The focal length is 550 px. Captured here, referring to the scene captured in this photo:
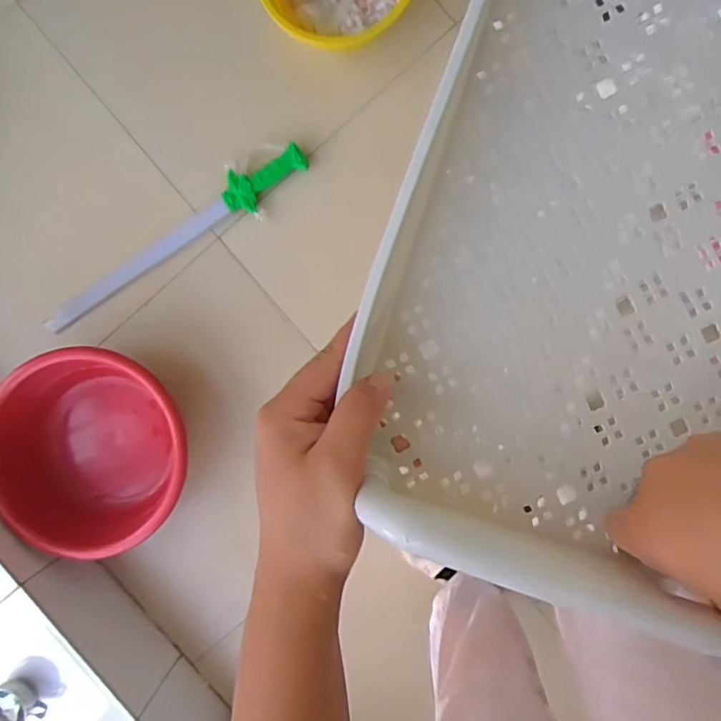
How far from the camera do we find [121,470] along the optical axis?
1069mm

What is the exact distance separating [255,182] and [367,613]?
80.6 cm

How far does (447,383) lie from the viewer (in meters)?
0.309

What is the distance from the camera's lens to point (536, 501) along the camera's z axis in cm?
30.8

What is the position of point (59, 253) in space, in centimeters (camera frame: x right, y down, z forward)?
(-55.6, -19.8, 102.2)

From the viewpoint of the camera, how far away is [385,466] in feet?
1.009

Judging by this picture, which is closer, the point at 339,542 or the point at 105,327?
the point at 339,542

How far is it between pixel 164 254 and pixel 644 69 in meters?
0.909

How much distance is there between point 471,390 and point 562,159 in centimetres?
13.6

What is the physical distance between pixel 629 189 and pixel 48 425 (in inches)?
39.40

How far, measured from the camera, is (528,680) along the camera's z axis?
0.696 meters

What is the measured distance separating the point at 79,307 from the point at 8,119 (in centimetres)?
36.7

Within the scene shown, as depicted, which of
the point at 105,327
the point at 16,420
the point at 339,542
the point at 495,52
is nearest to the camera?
the point at 339,542

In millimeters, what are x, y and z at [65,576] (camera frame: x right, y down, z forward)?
(-524, 384, 982)

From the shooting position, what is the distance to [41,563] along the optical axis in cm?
96.0

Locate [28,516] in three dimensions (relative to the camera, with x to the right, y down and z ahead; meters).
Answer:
(-0.585, 0.275, 0.973)

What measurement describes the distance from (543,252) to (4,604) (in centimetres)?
105.2

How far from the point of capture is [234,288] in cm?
107.2

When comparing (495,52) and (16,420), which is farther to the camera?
(16,420)

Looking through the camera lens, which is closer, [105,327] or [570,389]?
[570,389]

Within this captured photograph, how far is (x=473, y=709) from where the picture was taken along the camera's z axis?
634mm

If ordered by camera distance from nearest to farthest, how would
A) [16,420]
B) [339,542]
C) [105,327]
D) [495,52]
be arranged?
[339,542] < [495,52] < [16,420] < [105,327]

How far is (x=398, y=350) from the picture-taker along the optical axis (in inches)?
12.07
